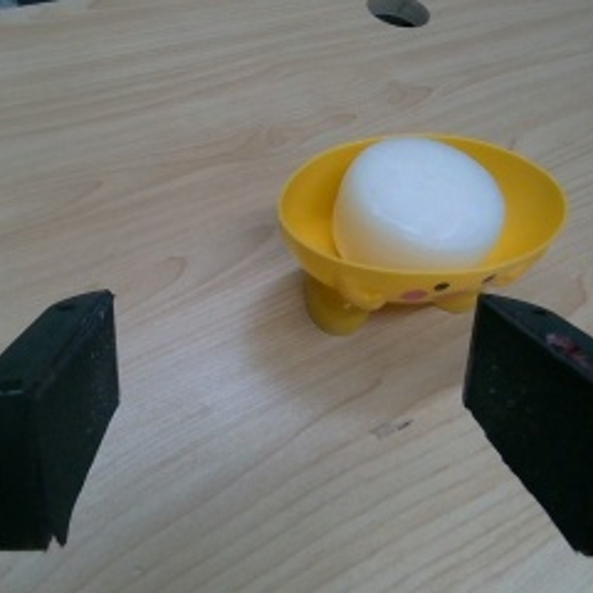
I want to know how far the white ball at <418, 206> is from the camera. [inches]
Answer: 8.0
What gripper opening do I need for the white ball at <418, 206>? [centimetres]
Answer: 6.4
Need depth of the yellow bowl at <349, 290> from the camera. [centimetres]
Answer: 20.6
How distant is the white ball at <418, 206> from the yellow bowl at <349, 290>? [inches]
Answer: 1.6
